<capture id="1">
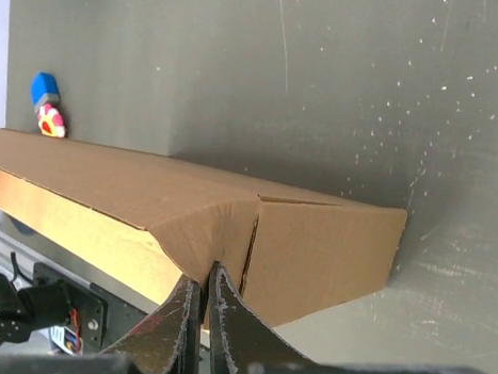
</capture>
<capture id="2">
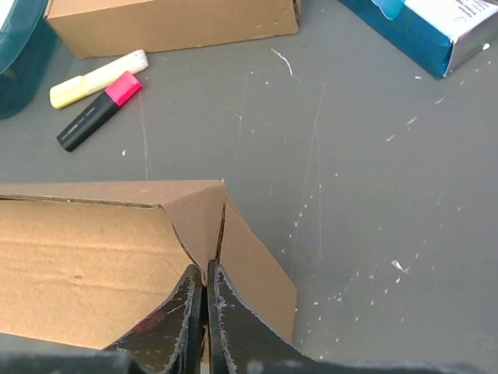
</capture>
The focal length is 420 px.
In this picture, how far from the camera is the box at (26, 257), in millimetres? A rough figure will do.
174
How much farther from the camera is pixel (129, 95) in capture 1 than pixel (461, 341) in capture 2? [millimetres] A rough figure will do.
222
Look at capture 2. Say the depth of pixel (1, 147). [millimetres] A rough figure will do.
464
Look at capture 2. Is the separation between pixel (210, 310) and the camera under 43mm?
No
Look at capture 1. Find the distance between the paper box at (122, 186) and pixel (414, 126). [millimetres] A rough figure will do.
221
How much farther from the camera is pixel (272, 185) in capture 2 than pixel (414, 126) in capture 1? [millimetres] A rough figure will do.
54
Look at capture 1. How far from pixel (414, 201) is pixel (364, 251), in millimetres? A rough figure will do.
69
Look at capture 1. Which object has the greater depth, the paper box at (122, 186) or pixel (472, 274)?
pixel (472, 274)
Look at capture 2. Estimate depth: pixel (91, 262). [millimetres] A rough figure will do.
163
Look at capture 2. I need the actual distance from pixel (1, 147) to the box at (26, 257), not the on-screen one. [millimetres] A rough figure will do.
355
